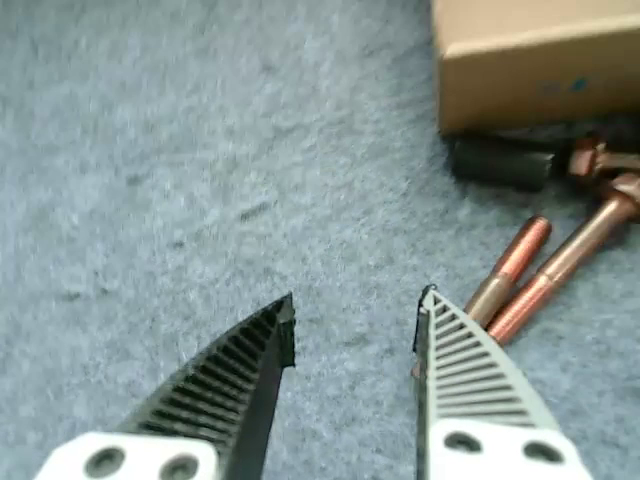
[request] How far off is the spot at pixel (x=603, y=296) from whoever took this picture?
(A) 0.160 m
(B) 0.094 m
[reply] A
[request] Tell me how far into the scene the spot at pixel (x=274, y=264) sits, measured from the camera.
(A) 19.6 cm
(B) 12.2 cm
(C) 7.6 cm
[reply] A
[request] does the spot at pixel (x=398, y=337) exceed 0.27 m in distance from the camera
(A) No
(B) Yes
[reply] A
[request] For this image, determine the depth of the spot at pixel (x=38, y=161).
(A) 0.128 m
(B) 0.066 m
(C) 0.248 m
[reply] C
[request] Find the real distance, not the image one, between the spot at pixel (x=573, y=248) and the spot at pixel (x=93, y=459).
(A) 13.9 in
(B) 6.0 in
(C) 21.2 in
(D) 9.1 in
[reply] B
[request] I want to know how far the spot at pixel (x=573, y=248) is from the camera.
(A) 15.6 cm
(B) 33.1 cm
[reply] A
